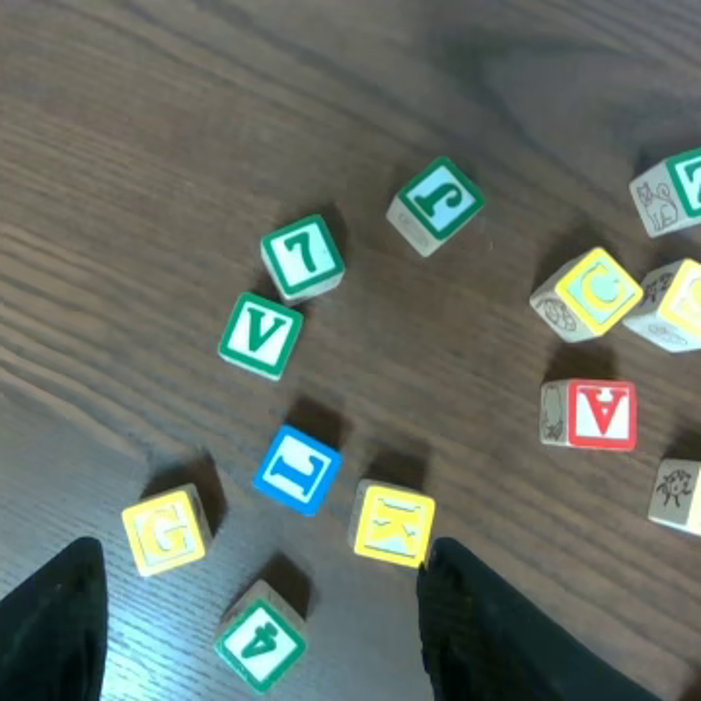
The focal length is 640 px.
Query: If the end effector travels 0.46 meters straight along where it's pointed, does it stop short of the green cube near (302,259)?
Result: nope
Query: Work out how far the yellow block near (164,522) is from the camera's viewpoint. In m, please.
Result: 0.272 meters
Query: The gripper must shift which way to line up with the yellow block near (164,522), left or right?
Result: left
Query: whats the distance gripper tips -> the blue block near (302,464)
In m, please.
Result: 0.179 meters
Query: right of the claw: the green cube near (302,259)?
Result: yep
